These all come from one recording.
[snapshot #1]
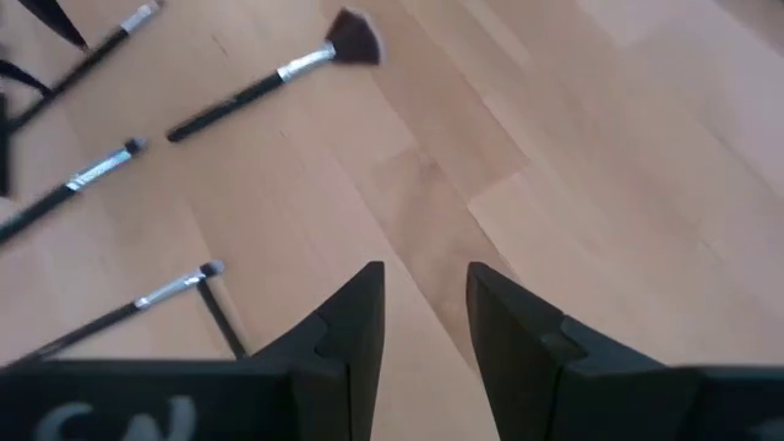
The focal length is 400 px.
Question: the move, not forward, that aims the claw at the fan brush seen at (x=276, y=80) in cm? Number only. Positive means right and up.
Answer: -8.5, 5.2

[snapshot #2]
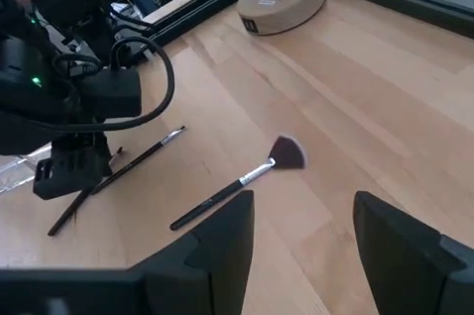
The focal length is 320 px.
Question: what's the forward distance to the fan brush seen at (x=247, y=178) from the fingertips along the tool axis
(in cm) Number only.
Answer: 20.3

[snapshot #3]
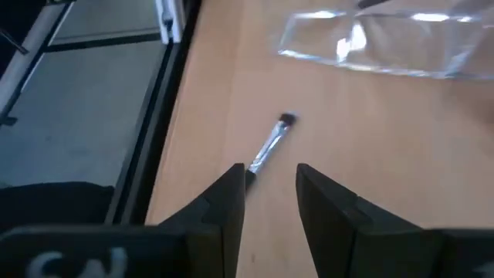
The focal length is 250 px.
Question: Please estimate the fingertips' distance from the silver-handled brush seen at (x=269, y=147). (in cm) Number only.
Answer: 4.8

